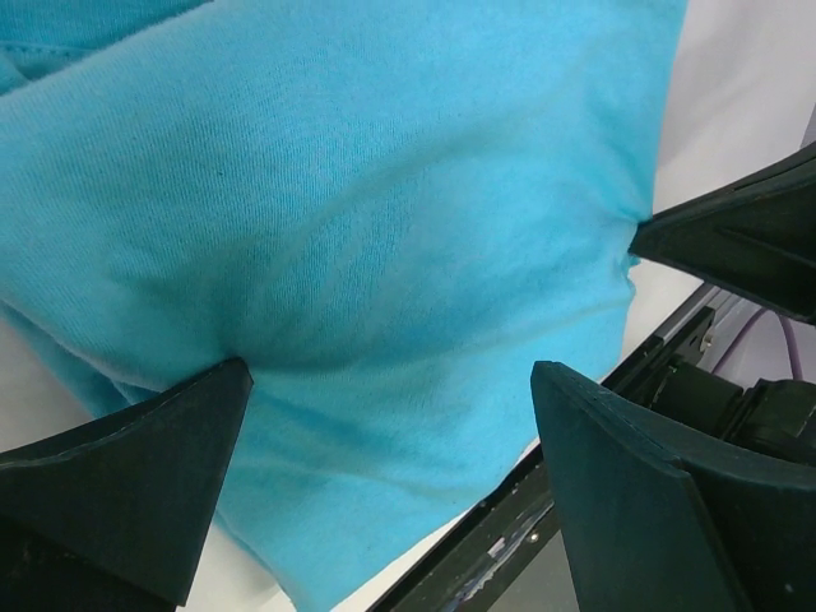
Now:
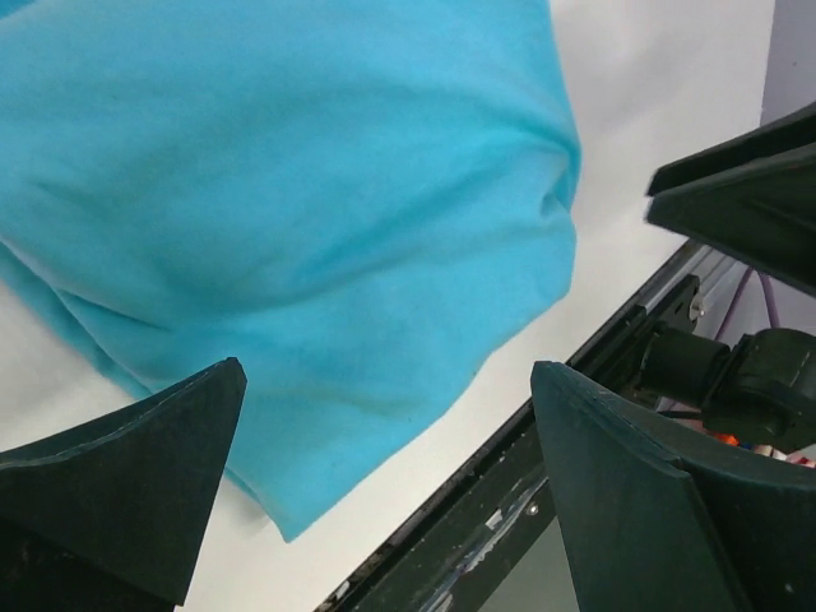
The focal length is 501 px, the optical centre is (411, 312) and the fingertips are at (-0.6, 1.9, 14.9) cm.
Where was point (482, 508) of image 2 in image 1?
[489, 538]
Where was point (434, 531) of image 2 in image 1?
[442, 564]
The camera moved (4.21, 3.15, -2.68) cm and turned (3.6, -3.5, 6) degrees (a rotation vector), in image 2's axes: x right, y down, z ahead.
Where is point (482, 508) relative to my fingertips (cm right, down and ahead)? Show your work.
Match in image 1: (489, 538)
Lens distortion: small
Corrected for the turn = (489, 538) rotated by (-3.6, 3.5, -6) degrees = (550, 569)
Shift in x = 550 − 482 = 68 px
Pixels from centre = 550 − 411 = 139 px
Depth = (focal length × move right − pixels from centre × move ahead) ÷ shift = (501 × 4.21 − 139 × (-2.68)) ÷ 68 = (2109.21 − (-372.52)) ÷ 68 = 2481.73 ÷ 68 = 36.5 cm
Right of the camera = (x − centre x) × depth ÷ focal length = (482 − 411) × 36.5 ÷ 501 = 5.2 cm
Down from the camera = (y − centre y) × depth ÷ focal length = (508 − 312) × 36.5 ÷ 501 = 14.3 cm
From the fingertips = (right, down, depth) − fingertips = (5.2, 14.3, 36.5) − (-0.6, 1.9, 14.9) = (5.8, 12.4, 21.6) cm
Would closing now pinch that exact spot? no
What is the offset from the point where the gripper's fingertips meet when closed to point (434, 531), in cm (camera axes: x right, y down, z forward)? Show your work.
Match in image 1: (442, 564)
Lens distortion: small
Corrected for the turn = (442, 564) rotated by (-3.6, 3.5, -6) degrees = (503, 600)
Shift in x = 503 − 434 = 69 px
Pixels from centre = 503 − 411 = 92 px
Depth = (focal length × move right − pixels from centre × move ahead) ÷ shift = (501 × 4.21 − 92 × (-2.68)) ÷ 69 = (2109.21 − (-246.56)) ÷ 69 = 2355.77 ÷ 69 = 34.1 cm
Right of the camera ≈ 1.6 cm
Down from the camera ≈ 15.1 cm
From the fingertips = (right, down, depth) − fingertips = (1.6, 15.1, 34.1) − (-0.6, 1.9, 14.9) = (2.2, 13.2, 19.2) cm
Would closing now pinch that exact spot? no
